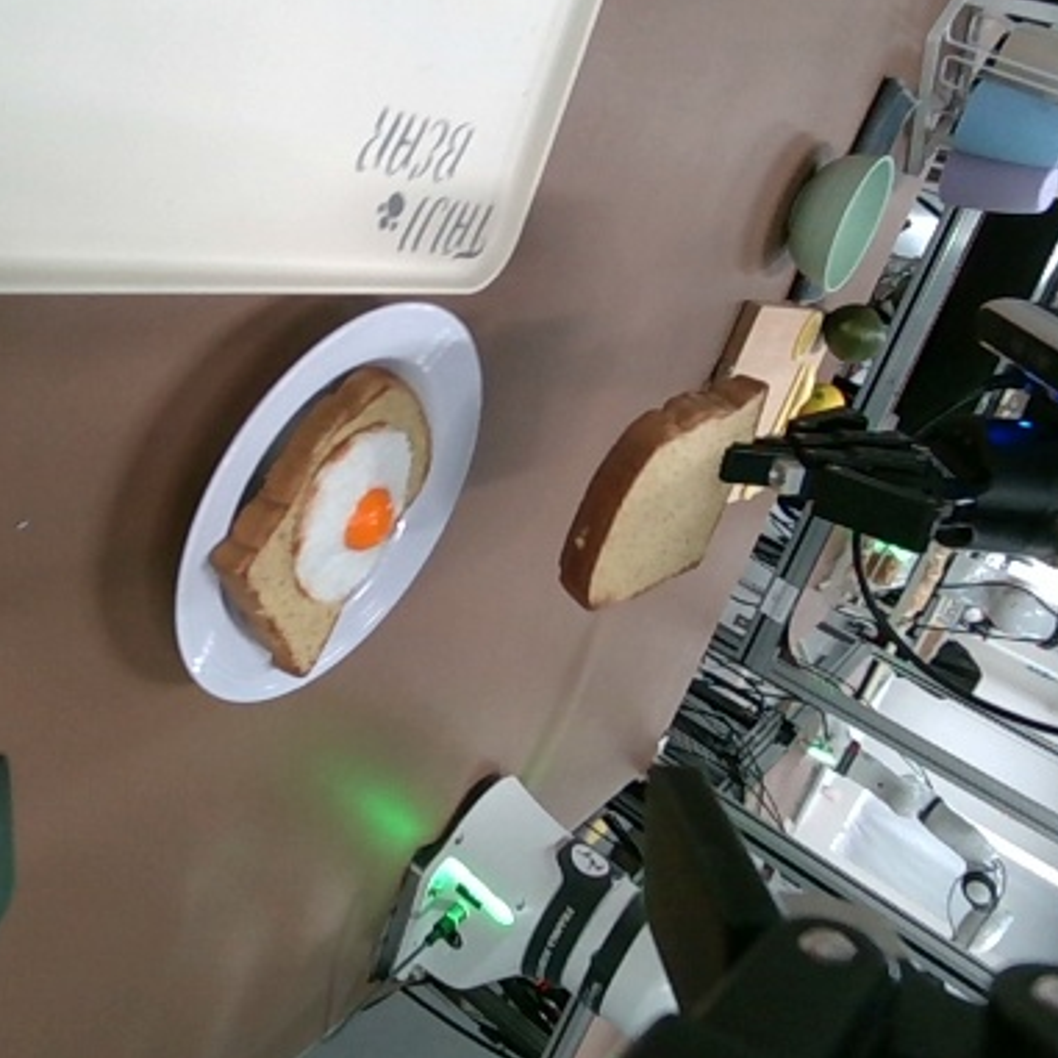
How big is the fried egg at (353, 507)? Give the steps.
True size ≈ 8.8 cm
Edges: (317, 598), (385, 428)
Size in the image = √((385 - 317)² + (598 - 428)²) = 183 px
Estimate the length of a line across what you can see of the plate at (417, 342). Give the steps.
True size ≈ 21.5 cm
Edges: (214, 692), (443, 311)
Size in the image = √((443 - 214)² + (692 - 311)²) = 445 px
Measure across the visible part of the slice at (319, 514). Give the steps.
True size ≈ 13.6 cm
Edges: (252, 627), (400, 382)
Size in the image = √((400 - 252)² + (627 - 382)²) = 286 px
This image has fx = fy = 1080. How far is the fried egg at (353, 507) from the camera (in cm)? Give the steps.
Distance = focal length × true size / size in the image = 1080 × 8.8 / 183 = 51.9 cm
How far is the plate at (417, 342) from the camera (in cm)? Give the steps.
Distance = focal length × true size / size in the image = 1080 × 21.5 / 445 = 52.2 cm
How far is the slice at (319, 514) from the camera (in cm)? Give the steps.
Distance = focal length × true size / size in the image = 1080 × 13.6 / 286 = 51.4 cm
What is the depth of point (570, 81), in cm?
56.6
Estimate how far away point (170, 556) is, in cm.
49.6
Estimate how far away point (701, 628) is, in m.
1.490
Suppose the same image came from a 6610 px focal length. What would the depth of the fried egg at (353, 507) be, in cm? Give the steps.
Distance = focal length × true size / size in the image = 6610 × 8.8 / 183 = 317.9 cm
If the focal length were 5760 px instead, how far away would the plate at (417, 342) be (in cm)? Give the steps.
Distance = focal length × true size / size in the image = 5760 × 21.5 / 445 = 278.3 cm
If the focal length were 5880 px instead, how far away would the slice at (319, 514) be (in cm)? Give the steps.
Distance = focal length × true size / size in the image = 5880 × 13.6 / 286 = 279.6 cm
